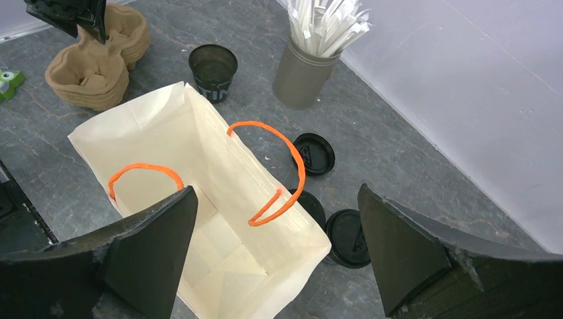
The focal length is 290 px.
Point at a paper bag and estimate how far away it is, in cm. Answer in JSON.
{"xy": [251, 264], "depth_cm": 47.9}
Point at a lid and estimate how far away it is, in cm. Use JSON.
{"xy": [344, 232], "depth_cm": 43.2}
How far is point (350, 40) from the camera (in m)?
0.49
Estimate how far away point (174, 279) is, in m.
0.12
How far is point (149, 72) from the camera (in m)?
0.60
